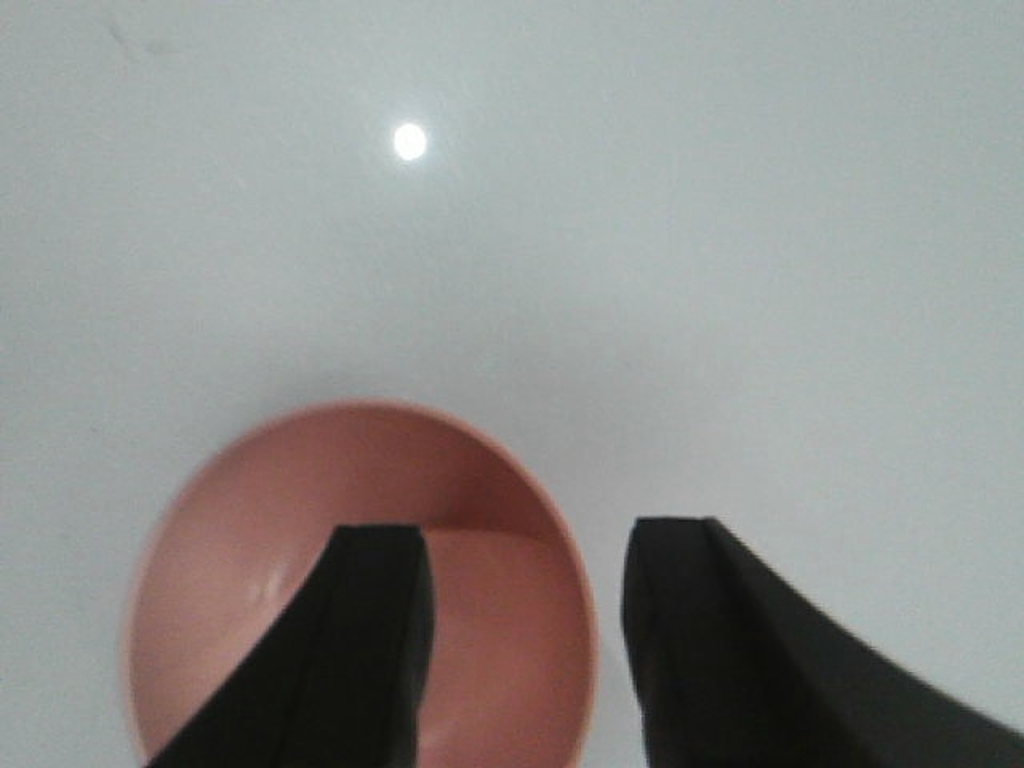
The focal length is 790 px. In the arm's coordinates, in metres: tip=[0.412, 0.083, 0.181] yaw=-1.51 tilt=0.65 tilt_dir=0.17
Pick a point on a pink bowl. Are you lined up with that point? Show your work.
Pink bowl: pixel (240, 540)
Spot straight below the gripper: (562, 589)
Offset right in the image ≈ -0.101 m
Offset up in the image ≈ 0.018 m
Image right, in the arm's axes = (cos(yaw), sin(yaw)) = (cos(-1.51), sin(-1.51)) = (0.061, -0.998)
Image up, in the arm's axes = (-sin(yaw), cos(yaw)) = (0.998, 0.061)
Move = offset right * image right + offset up * image up = -0.101 * (0.061, -0.998) + 0.018 * (0.998, 0.061) = (0.012, 0.102) m
New position = tip + move = (0.412, 0.083) + (0.012, 0.102) = (0.424, 0.185) m
Length of the move = sqrt(0.012^2 + 0.102^2) = 0.103 m
Lined up (within 0.02 m)? 0.103 >= 0.02, so no
